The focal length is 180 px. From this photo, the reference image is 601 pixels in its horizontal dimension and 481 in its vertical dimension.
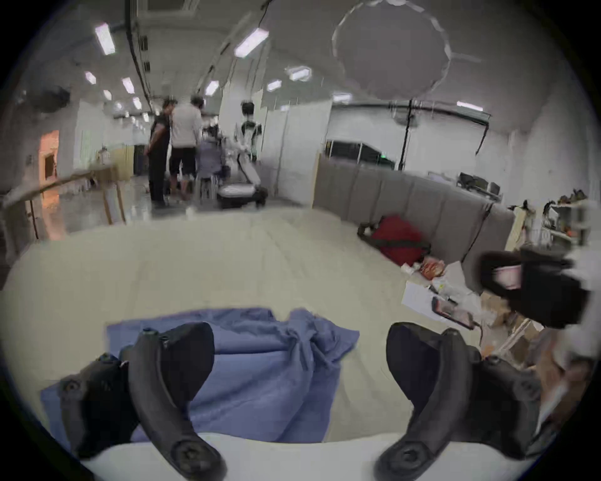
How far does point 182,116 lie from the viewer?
1.706 m

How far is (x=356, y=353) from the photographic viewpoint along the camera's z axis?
282mm

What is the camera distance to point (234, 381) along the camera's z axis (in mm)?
202

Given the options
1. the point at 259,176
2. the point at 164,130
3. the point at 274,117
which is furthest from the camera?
the point at 259,176

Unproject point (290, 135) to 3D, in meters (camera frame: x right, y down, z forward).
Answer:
(-0.190, -1.920, 2.855)

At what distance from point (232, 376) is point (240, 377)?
0.013 metres

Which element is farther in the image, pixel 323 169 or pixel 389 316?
pixel 323 169

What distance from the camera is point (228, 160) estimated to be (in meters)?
2.786

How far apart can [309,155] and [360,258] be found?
8.153 ft

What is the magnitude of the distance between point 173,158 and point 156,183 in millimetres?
437

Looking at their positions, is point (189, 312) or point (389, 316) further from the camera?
point (389, 316)

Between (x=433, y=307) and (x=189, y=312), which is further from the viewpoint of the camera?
(x=433, y=307)

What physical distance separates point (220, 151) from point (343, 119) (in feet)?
21.351

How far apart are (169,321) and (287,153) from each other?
127.78 inches

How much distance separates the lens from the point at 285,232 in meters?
0.757

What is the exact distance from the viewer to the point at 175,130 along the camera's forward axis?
175.5 centimetres

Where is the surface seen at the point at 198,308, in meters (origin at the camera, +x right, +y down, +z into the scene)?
(-0.213, 0.141, 0.315)

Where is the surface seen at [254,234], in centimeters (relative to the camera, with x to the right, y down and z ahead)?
(-18.6, -2.6, 69.0)

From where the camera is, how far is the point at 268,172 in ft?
11.549

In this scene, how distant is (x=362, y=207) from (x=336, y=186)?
0.230 m

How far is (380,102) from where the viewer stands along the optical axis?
501.0cm

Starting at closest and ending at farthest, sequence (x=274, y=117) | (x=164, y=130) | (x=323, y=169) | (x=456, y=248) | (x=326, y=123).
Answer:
(x=456, y=248) → (x=323, y=169) → (x=164, y=130) → (x=326, y=123) → (x=274, y=117)

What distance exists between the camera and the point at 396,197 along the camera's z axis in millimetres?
739
